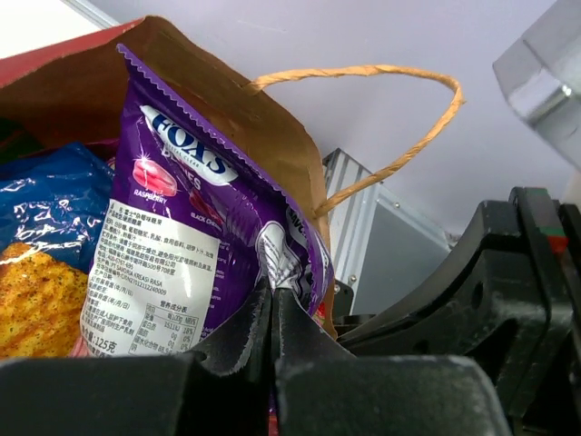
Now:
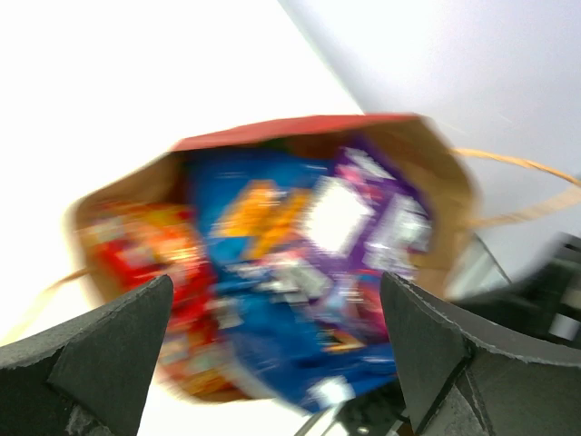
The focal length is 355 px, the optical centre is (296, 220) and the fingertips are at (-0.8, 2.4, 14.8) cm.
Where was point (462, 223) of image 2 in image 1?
[321, 206]
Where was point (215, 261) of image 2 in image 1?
out of view
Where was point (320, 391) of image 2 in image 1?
out of view
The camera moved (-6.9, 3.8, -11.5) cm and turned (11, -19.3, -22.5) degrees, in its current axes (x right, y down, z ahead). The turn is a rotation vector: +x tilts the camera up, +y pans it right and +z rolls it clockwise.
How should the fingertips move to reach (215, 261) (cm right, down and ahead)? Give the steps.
In image 1: out of view, so can't triangulate
Depth by eye ≈ 26.3 cm
Right of the camera = (x - centre x) · depth / focal length = (215 - 296) · 26.3 / 355 = -6.0 cm
Down from the camera = (y - centre y) · depth / focal length = (261 - 220) · 26.3 / 355 = 3.0 cm
From the fingertips = (right, down, depth) - fingertips = (-6.0, 3.0, 26.3) - (-0.8, 2.4, 14.8) = (-5.2, 0.6, 11.5) cm
Between the fingers? no
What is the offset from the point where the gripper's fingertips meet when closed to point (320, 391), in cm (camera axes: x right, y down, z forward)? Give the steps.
In image 1: out of view, so can't triangulate
Depth by eye ≈ 22.1 cm
Right of the camera = (x - centre x) · depth / focal length = (320 - 296) · 22.1 / 355 = 1.5 cm
Down from the camera = (y - centre y) · depth / focal length = (391 - 220) · 22.1 / 355 = 10.6 cm
From the fingertips = (right, down, depth) - fingertips = (1.5, 10.6, 22.1) - (-0.8, 2.4, 14.8) = (2.3, 8.2, 7.3) cm
Between the fingers? no
